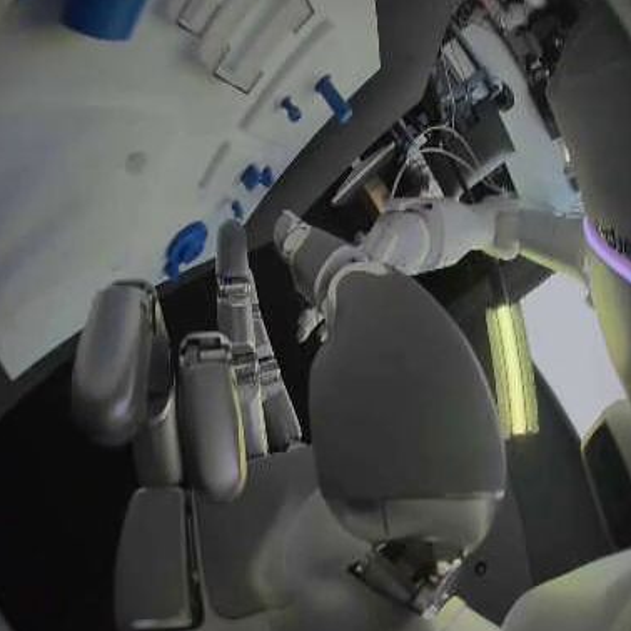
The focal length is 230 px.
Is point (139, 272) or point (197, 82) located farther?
point (139, 272)

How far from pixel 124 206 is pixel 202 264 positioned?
13.20 inches

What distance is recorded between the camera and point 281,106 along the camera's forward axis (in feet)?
0.601

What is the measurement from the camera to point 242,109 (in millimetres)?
160

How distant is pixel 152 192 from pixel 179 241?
0.095 m

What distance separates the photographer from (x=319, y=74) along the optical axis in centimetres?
17.8

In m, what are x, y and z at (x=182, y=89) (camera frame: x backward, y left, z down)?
(-0.101, 0.084, -0.117)

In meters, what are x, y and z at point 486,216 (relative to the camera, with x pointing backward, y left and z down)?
(-0.376, -0.359, -0.166)

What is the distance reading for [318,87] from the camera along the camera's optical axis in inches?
7.57

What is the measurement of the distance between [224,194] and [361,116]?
0.295 m

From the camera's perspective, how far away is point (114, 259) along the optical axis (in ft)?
0.536

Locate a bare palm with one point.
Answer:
(271, 471)

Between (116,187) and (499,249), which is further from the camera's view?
(499,249)

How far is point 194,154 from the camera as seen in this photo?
0.160 metres

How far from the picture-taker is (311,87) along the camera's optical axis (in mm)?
190

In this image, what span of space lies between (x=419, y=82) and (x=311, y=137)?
0.340 m

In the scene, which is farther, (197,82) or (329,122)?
(329,122)

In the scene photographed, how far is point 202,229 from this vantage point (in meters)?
0.266
